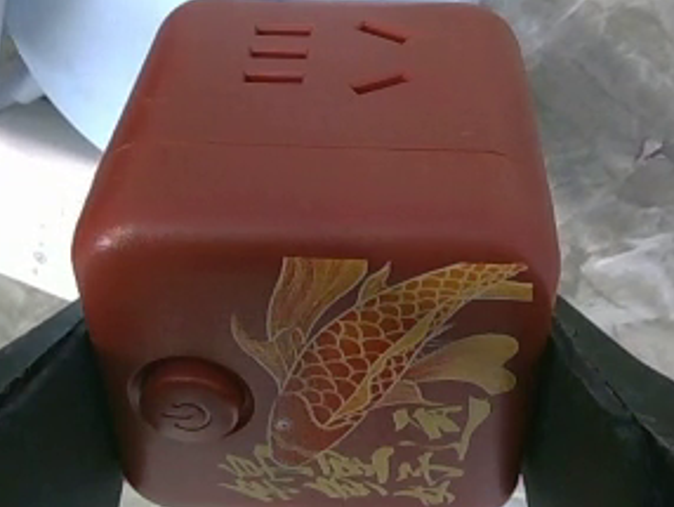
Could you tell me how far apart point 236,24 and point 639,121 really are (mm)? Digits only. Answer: 105
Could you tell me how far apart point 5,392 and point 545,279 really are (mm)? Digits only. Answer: 59
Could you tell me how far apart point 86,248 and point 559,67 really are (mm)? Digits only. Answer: 127
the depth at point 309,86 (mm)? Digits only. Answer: 121
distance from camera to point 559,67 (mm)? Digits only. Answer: 199
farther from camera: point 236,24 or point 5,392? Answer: point 236,24
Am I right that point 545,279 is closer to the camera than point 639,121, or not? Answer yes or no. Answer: yes
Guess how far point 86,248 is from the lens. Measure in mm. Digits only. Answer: 105
